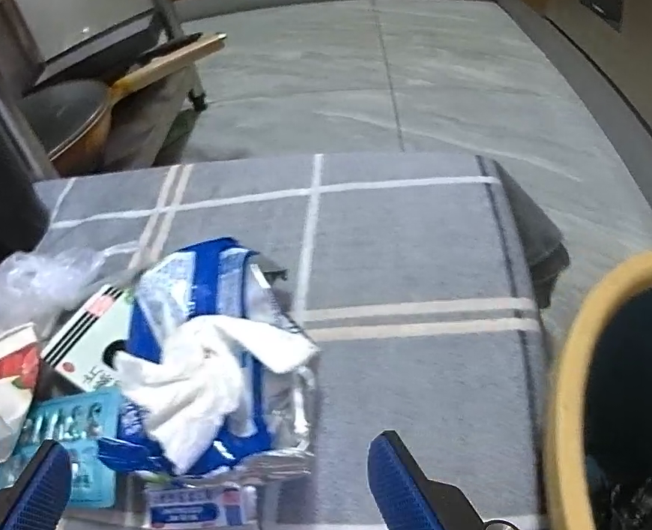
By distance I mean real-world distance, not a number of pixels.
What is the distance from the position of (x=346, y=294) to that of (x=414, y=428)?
0.09m

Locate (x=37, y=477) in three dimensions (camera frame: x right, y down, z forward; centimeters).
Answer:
(-6.0, 4.5, 7.5)

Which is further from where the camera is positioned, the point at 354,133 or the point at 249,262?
the point at 354,133

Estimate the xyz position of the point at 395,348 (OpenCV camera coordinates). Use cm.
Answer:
(3.9, 4.5, 25.3)

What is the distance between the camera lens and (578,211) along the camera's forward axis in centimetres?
64.8

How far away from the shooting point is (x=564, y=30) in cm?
88.8

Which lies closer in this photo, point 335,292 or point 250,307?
point 250,307

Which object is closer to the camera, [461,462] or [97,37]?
[461,462]

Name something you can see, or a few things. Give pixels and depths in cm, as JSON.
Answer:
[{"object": "blue-and-white bag", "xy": [214, 308], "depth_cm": 23.5}, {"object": "counter", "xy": [409, 248], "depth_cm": 30.2}]

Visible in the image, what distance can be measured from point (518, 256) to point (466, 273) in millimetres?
42

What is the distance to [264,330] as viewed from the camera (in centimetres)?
21.1

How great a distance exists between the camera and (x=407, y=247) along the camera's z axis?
302 mm

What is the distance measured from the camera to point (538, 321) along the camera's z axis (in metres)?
0.26

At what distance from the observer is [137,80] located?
62.5 cm

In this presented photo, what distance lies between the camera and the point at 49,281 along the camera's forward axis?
26.9 cm

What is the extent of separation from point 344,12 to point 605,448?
140.4 cm

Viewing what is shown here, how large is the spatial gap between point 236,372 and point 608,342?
0.21m

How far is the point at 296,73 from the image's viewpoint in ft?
3.41
